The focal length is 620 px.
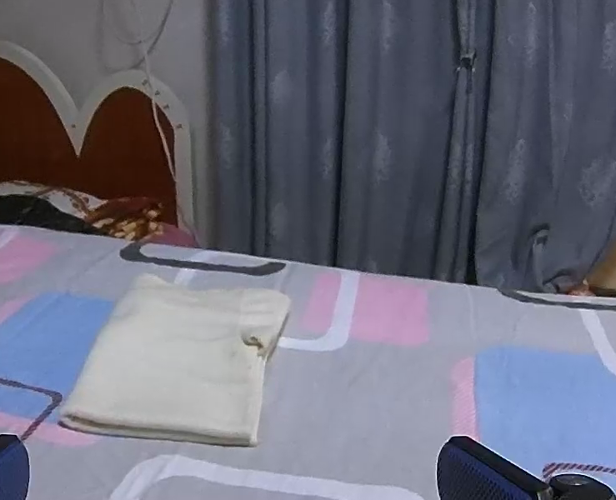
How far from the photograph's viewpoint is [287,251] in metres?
1.77

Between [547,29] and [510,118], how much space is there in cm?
26.0

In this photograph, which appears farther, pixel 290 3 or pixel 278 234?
pixel 278 234

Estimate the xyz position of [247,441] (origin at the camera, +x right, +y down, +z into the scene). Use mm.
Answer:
(-51, 166, 520)

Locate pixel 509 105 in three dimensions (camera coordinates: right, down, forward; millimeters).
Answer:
(528, -377, 1530)

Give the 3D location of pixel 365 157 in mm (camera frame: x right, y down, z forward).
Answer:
(158, -251, 1680)

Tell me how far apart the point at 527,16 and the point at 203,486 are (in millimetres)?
1425

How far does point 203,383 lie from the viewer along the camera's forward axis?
57.1cm

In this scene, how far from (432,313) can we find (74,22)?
1607 mm

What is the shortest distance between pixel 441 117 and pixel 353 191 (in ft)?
1.04

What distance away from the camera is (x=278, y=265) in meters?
0.91

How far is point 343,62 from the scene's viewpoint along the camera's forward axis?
5.283 ft

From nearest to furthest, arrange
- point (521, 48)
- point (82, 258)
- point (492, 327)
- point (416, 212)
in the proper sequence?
point (492, 327) < point (82, 258) < point (521, 48) < point (416, 212)

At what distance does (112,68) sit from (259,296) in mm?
1389

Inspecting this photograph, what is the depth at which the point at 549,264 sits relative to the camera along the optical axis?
1558mm

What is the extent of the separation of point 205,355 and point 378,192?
1.17m

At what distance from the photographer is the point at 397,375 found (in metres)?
0.64

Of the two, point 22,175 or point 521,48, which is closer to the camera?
point 521,48

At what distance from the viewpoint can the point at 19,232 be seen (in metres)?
0.96

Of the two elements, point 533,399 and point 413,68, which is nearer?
point 533,399

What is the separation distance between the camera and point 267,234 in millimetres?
1773

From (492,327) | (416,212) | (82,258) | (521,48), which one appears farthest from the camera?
(416,212)

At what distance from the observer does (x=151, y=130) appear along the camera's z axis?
5.958 ft
